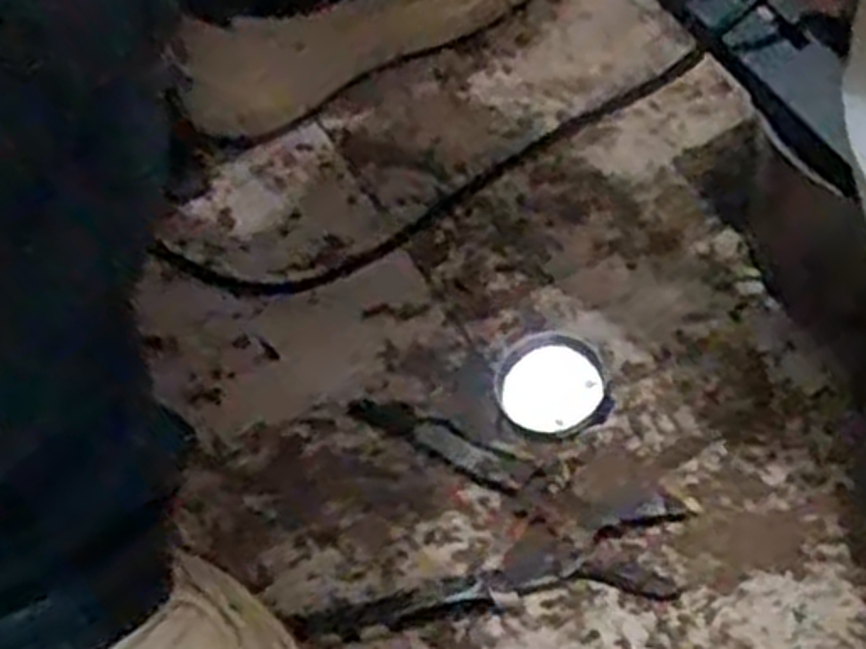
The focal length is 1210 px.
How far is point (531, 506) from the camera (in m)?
0.556
